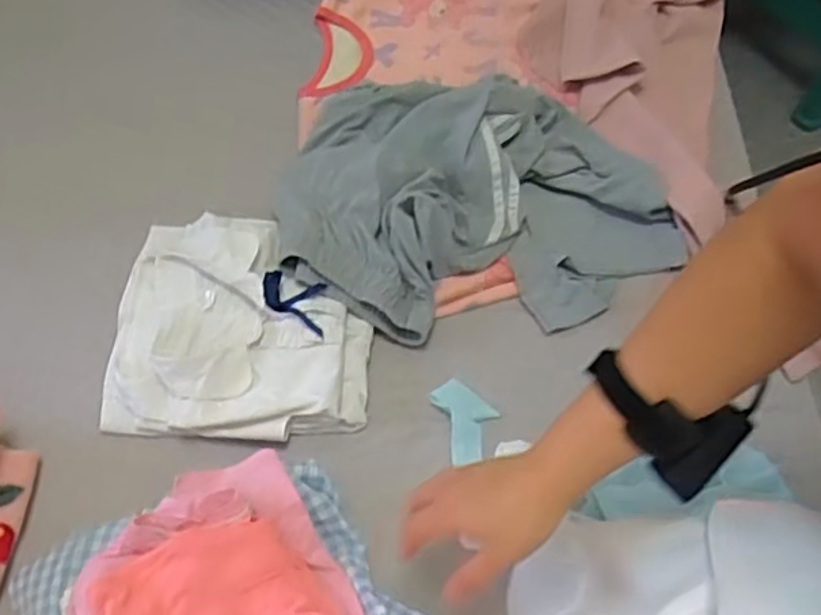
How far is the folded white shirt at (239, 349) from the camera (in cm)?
79.2
